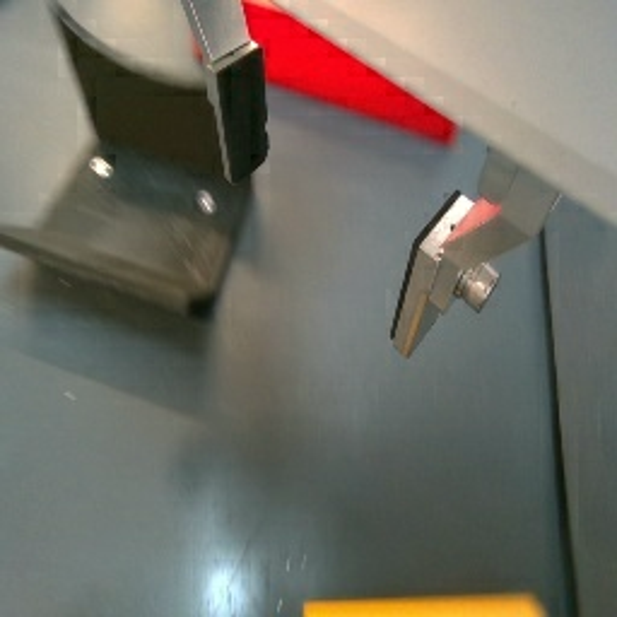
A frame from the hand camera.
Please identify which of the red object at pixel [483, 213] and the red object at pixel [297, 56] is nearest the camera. the red object at pixel [483, 213]
